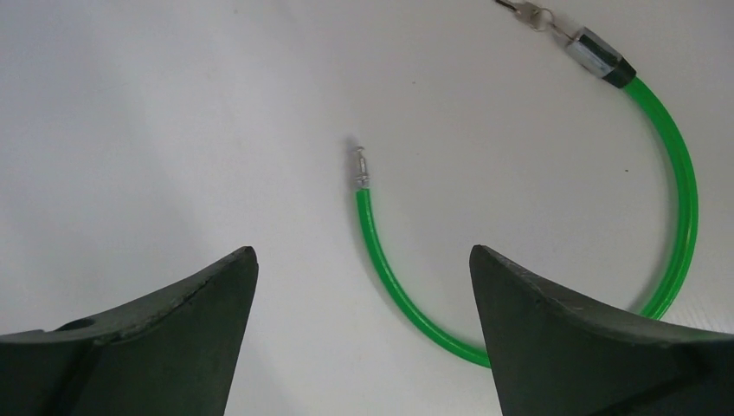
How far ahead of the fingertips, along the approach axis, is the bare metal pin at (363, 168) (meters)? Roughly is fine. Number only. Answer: 0.13
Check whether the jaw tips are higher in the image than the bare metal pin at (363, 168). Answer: no
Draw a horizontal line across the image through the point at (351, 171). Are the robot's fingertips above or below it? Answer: below
